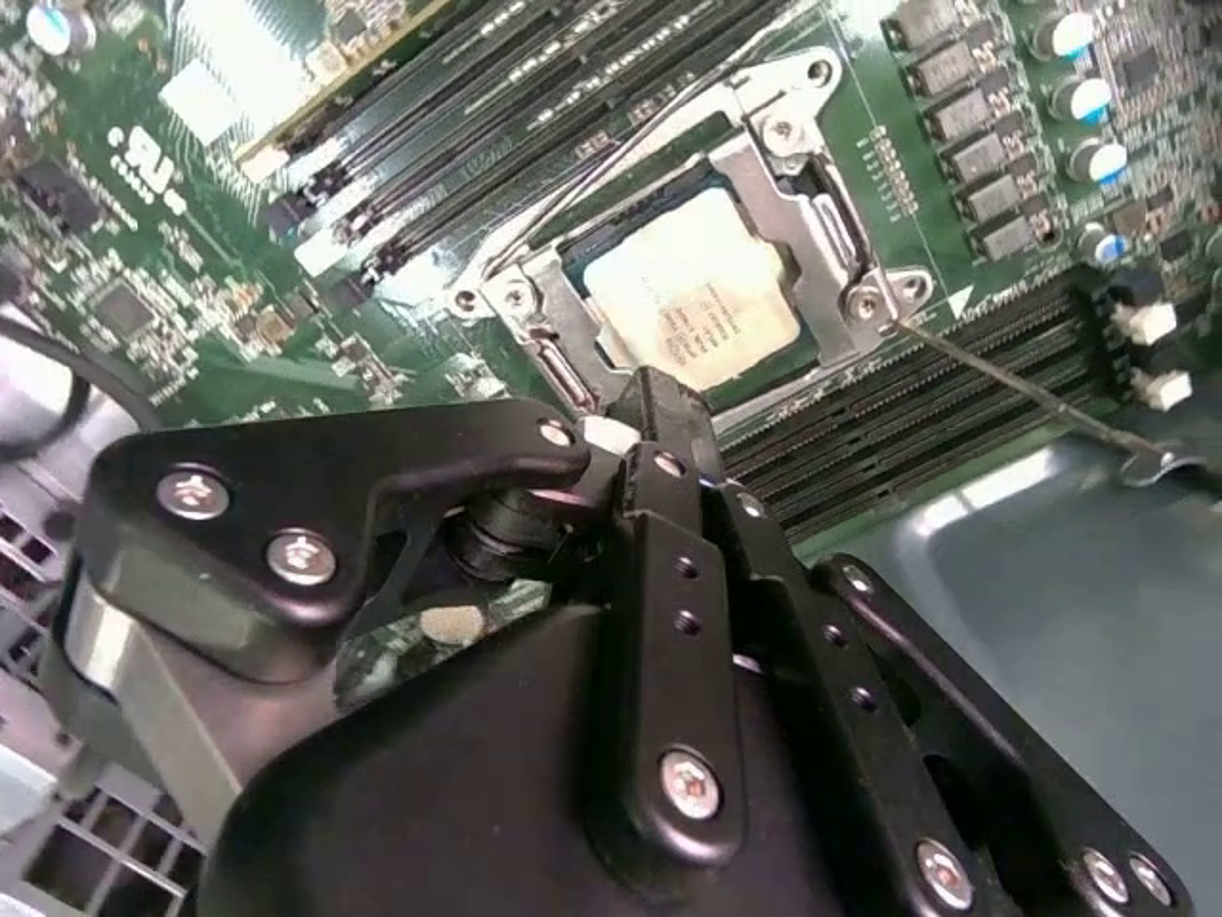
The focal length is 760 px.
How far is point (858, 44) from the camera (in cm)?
15.9
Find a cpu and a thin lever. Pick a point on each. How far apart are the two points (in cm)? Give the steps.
Cpu: pixel (686, 308), depth ≈ 18.1 cm
Thin lever: pixel (1035, 396), depth ≈ 19.9 cm
Offset in the image plane ≈ 9.7 cm
Depth offset = 19.9 − 18.1 = 1.8 cm
Total distance = √(offset in the image plane² + depth offset²) = √(9.7² + 1.8²) = 9.9 cm
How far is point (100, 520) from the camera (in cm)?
6.6
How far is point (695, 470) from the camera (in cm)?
13.1
